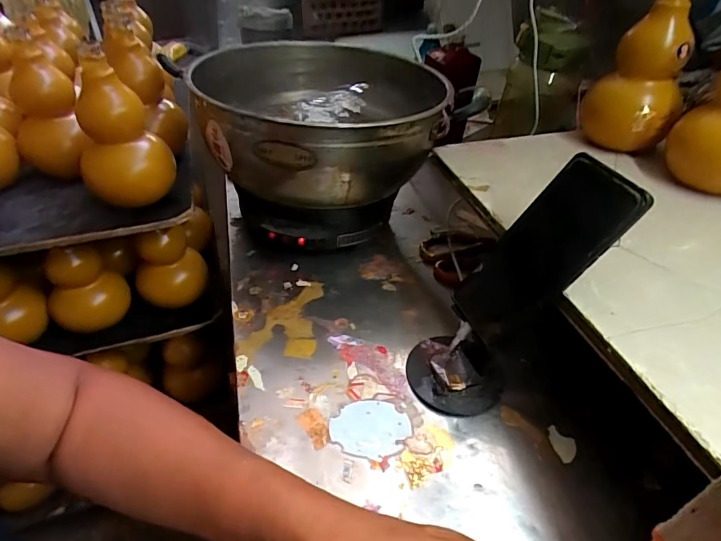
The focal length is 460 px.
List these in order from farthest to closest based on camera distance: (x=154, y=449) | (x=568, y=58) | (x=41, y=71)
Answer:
(x=568, y=58) > (x=41, y=71) > (x=154, y=449)

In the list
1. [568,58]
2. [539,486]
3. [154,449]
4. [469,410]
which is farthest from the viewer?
[568,58]

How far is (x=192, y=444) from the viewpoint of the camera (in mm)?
282

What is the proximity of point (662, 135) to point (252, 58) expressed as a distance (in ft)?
1.625

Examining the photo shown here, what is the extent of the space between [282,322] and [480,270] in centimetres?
21.1

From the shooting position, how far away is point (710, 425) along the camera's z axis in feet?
0.921

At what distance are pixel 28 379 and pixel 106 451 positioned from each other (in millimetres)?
66

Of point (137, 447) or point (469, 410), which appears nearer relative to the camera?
point (137, 447)

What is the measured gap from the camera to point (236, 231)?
2.005 ft

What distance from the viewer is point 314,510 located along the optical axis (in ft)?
0.793

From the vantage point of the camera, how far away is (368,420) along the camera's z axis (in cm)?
41.5

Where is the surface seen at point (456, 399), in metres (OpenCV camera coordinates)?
(0.089, 0.119, 0.431)

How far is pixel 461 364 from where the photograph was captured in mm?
451

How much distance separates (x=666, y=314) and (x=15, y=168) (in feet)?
2.339

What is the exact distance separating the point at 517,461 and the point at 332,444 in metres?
0.156

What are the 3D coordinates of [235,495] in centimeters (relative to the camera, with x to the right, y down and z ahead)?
(-7.0, 12.6, 25.5)

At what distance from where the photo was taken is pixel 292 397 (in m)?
0.424

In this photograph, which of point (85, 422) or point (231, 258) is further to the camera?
point (231, 258)

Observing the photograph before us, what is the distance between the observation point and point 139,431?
28.8 centimetres

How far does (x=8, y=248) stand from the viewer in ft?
1.566

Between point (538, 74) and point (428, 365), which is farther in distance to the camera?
point (538, 74)

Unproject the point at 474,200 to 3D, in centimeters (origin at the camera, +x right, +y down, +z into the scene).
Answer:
(11.7, -7.3, 48.2)

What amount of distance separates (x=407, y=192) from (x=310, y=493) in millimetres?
487
